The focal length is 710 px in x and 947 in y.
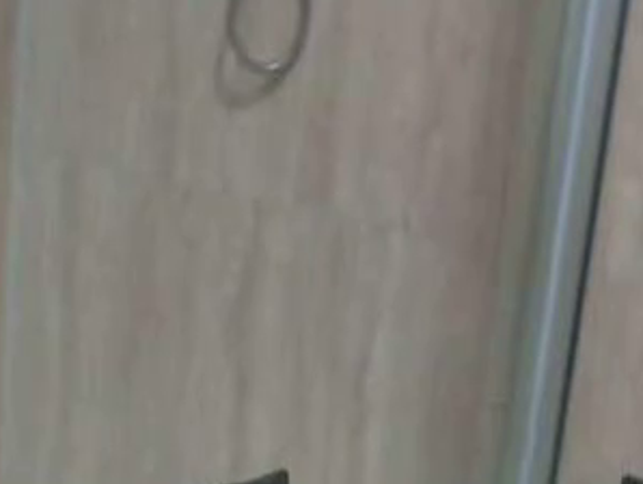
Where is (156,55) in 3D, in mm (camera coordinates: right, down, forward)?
(-256, -223, 1183)

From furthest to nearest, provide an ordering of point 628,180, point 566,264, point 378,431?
1. point 378,431
2. point 628,180
3. point 566,264

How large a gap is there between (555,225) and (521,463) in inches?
7.55

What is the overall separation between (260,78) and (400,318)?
0.363m

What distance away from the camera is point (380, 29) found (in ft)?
3.661

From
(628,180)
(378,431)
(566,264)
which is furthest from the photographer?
(378,431)

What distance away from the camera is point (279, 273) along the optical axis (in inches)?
46.17

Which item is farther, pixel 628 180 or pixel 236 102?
pixel 236 102

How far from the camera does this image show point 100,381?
1242 millimetres

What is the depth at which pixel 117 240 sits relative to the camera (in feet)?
3.994

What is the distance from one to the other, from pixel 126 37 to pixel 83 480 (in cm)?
55.9

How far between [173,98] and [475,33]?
0.487 meters

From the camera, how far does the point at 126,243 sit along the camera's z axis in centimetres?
121.5

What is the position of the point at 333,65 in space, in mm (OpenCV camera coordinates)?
(24, -208, 1133)

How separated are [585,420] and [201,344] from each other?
63.5cm

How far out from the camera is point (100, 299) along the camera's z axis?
4.037 ft

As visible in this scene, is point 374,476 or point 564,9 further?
point 374,476

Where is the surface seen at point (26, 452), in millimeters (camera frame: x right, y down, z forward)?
(-489, 267, 1274)

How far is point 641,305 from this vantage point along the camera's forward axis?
3.523 feet

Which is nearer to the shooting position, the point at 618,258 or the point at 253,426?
the point at 618,258

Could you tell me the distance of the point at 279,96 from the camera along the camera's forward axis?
1.152 m

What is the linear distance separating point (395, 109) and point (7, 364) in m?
0.724

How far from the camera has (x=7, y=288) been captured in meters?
1.254
